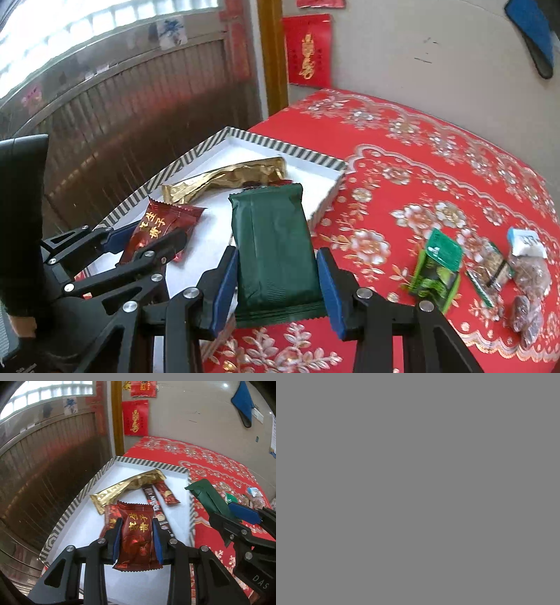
Query: the depth at the dark Nestle stick at column 153, row 501?
A) 21.4 cm
B) 11.1 cm
Result: A)
Query: Is the striped-rim tray at column 145, row 462 more in the foreground than the dark red snack packet at column 137, row 532?
A) No
B) Yes
Result: A)
Query: I want to know how far the spot at pixel column 106, row 517 is from the camera.
A) 17.3 cm
B) 11.0 cm
C) 27.2 cm
D) 42.7 cm
Result: A)
Query: At what distance from the camera does the spot at pixel column 196, row 530 appear?
A) 42.3 cm
B) 27.4 cm
C) 17.8 cm
Result: C)
Query: For this image, is the spot at pixel column 144, row 428 less than 100 cm away from the camera?
A) No
B) Yes
Result: B)
